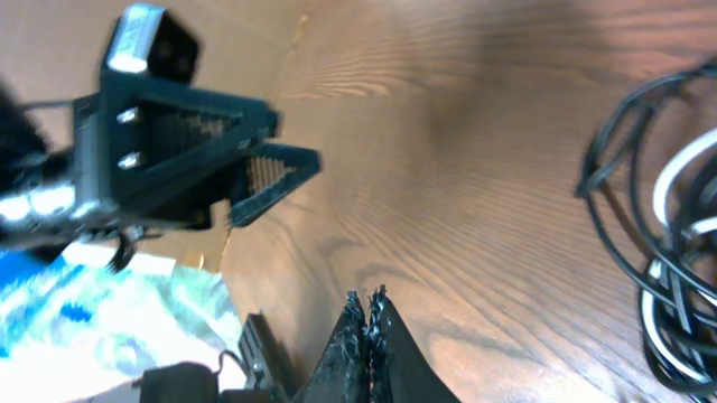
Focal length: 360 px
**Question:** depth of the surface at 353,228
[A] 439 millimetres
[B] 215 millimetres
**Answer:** A

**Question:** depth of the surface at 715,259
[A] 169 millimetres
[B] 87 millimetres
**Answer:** A

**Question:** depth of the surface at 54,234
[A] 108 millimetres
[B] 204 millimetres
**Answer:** B

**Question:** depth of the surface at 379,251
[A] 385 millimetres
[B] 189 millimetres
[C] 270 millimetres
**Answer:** A

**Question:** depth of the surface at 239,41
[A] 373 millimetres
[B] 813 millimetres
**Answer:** B

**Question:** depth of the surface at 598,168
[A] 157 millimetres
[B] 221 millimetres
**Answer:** B

